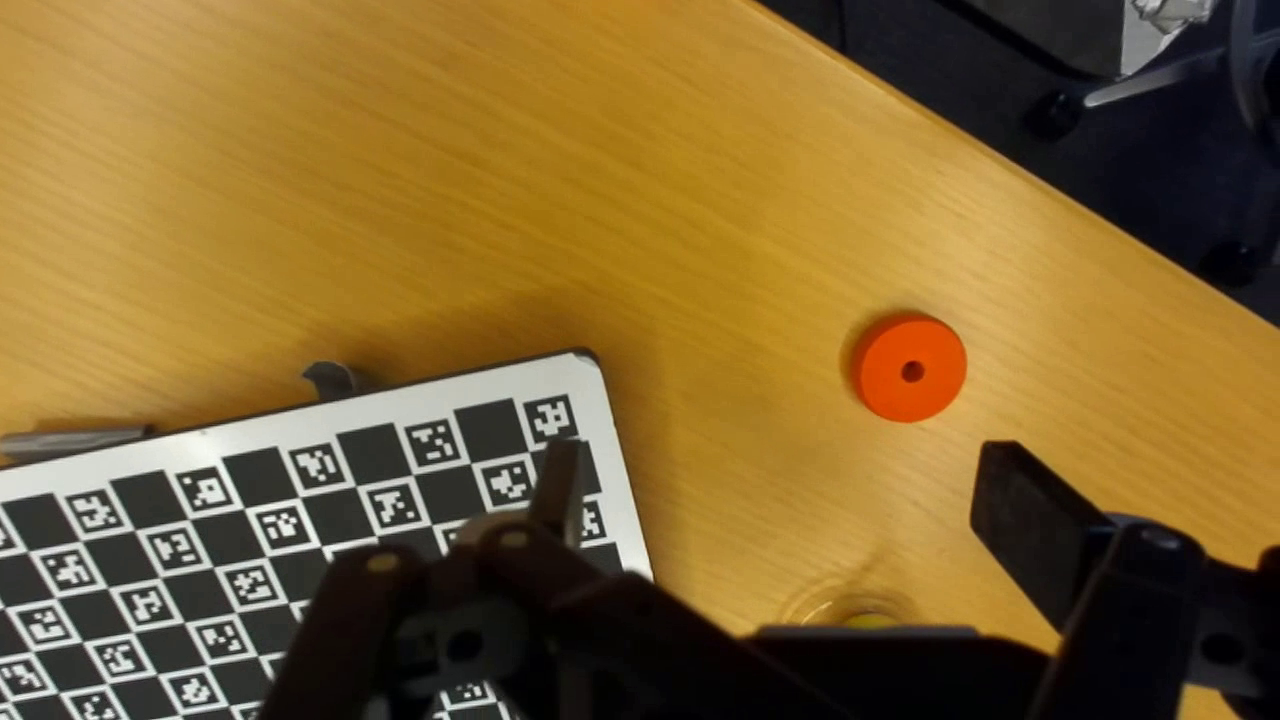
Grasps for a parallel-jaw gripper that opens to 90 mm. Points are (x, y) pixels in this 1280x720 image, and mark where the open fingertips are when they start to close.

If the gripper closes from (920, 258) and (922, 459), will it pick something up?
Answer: Yes

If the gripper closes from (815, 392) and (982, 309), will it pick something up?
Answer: Yes

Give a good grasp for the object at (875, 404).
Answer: [[843, 428], [965, 297]]

